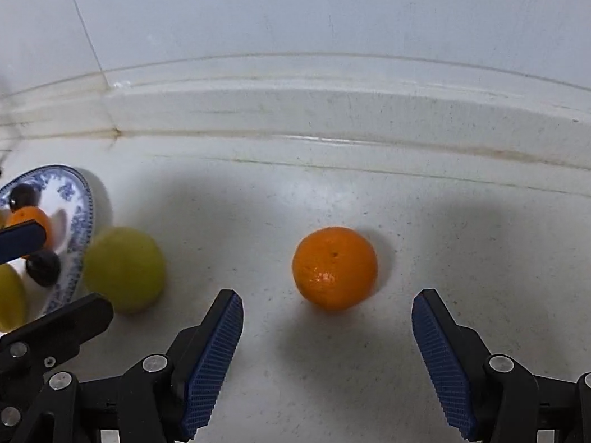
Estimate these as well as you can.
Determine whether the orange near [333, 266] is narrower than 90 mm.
yep

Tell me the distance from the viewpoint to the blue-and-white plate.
roughly 223 mm

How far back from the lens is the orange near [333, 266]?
roughly 150 mm

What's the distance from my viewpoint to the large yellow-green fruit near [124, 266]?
roughly 150 mm

